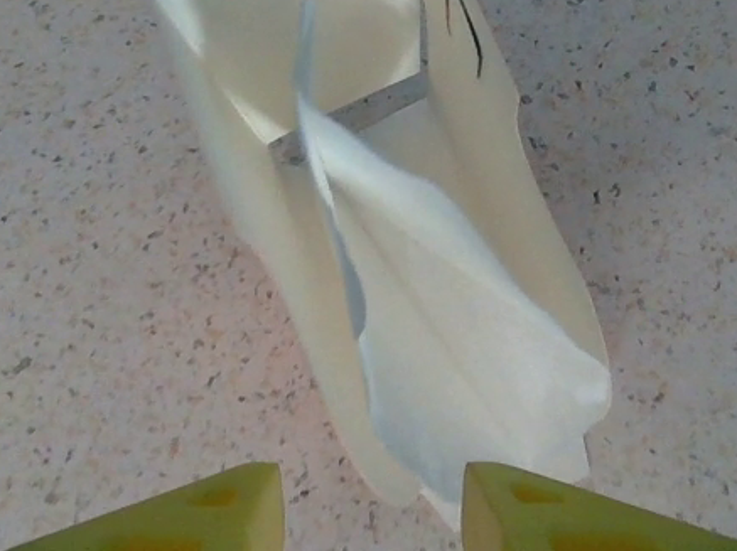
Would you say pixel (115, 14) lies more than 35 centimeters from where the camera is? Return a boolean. false
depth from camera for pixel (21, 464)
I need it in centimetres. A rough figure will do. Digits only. 21
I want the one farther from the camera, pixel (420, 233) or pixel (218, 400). pixel (218, 400)
